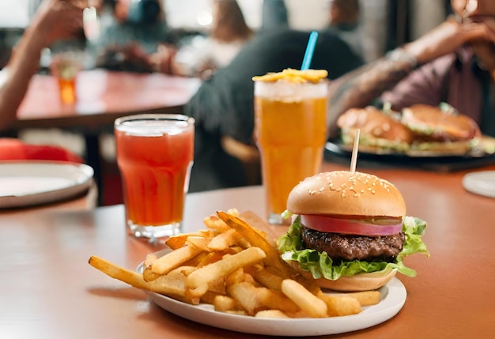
Prompt: Which would measure longer end to end, the pile of french fries at (x=236, y=273) or the white plate at (x=289, y=325)?
Response: The pile of french fries.

Prompt: how far the glass of pink drink at (x=154, y=171) from the bottom bun at (x=353, y=280)
Response: 320 mm.

Prompt: Who is nearer to the camera, the pile of french fries at (x=236, y=273) or the glass of pink drink at (x=154, y=171)?
Response: The pile of french fries.

Prompt: What's the minimum gripper opening that fits around the glass of juice in background at (x=289, y=132)?
Response: 81 mm.

Prompt: Ignore everything else; how wide is the glass of pink drink at (x=154, y=171)?
Response: 74 mm.

Prompt: Which of these two is the bigger thing: the beef patty at (x=353, y=245), the glass of pink drink at (x=154, y=171)?
Response: The glass of pink drink.

Prompt: I'd like the real length of the glass of juice in background at (x=289, y=132), please.
Response: 175 mm.

Prompt: For my depth test, please say which of the glass of juice in background at (x=289, y=132) and the beef patty at (x=353, y=245) is the farther object.
Response: The glass of juice in background.

